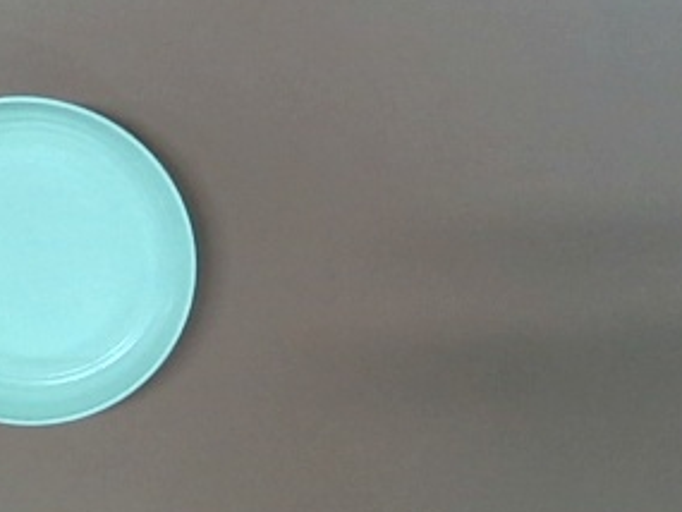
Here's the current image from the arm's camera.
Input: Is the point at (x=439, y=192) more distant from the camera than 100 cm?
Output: No.
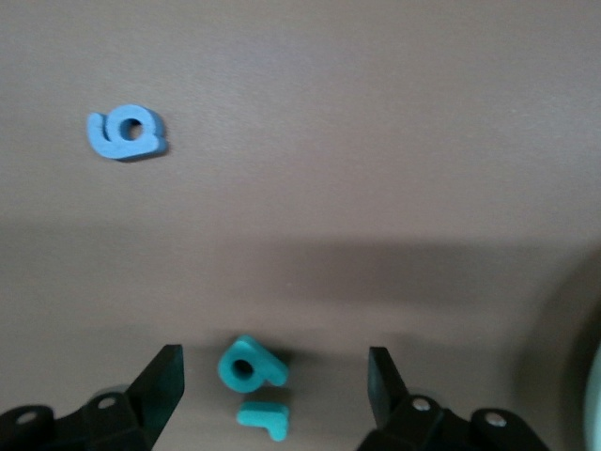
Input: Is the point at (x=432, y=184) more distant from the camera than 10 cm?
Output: Yes.
